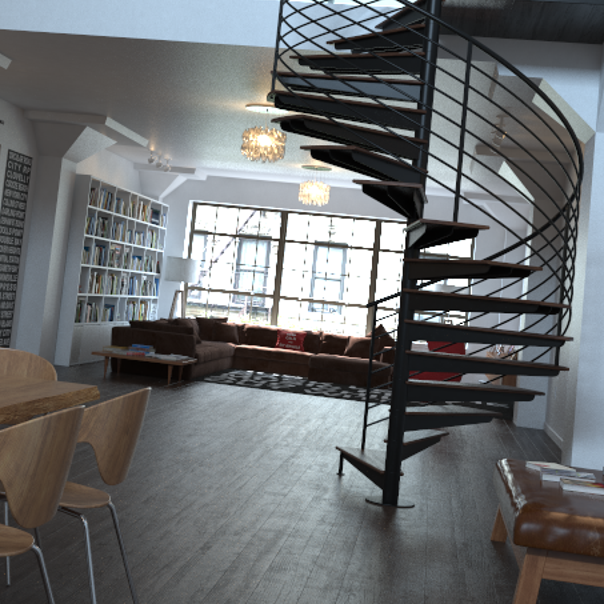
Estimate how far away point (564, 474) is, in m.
5.624
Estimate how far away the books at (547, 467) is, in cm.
596.5
